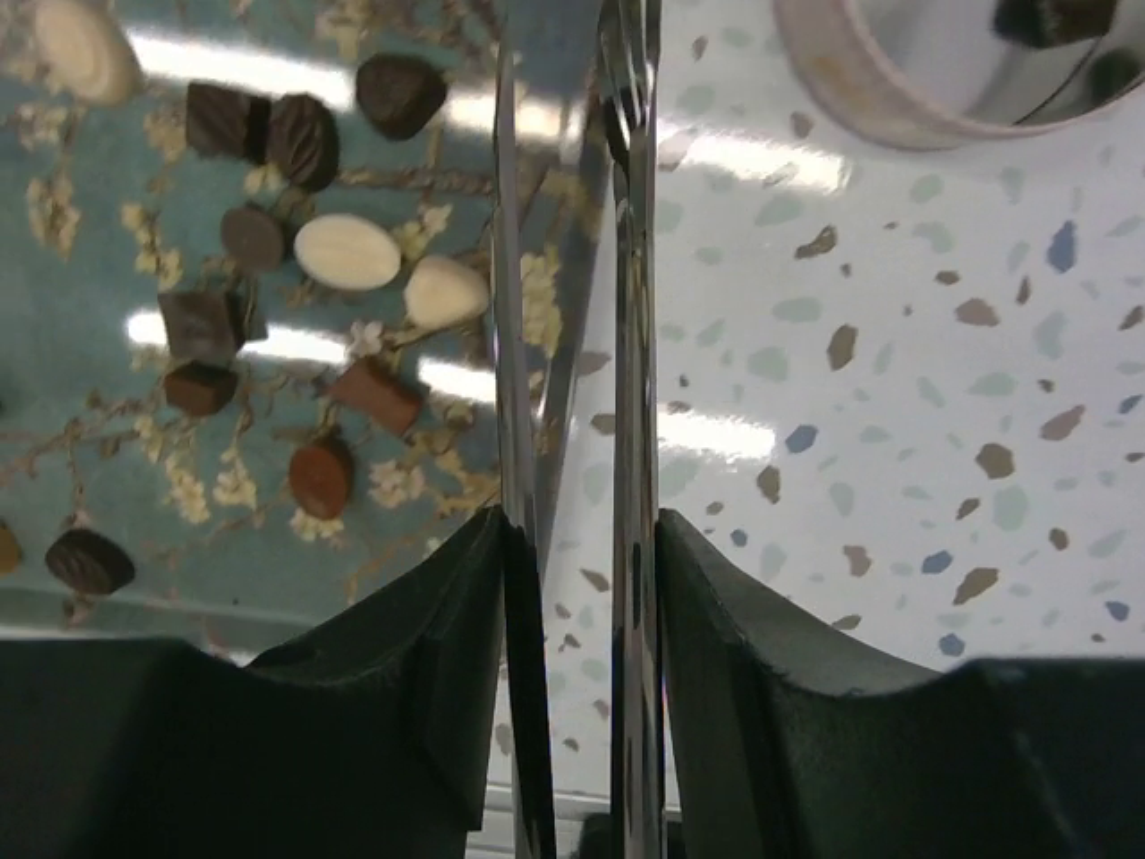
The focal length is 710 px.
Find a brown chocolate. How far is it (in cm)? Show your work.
Position in the image: (364, 389)
Edge pixels: (344, 372), (412, 425)
Size in pixels = sqrt((412 - 344)^2 + (425 - 372)^2) = 86 px
True size: about 3.5 cm
Depth = focal length * true size / size in pixels = 710 * 3.5 / 86 = 28.9 cm
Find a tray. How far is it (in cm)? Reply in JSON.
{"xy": [117, 224], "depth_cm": 28.5}
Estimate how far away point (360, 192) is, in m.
0.283
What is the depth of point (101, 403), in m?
0.309
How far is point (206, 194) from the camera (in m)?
0.282
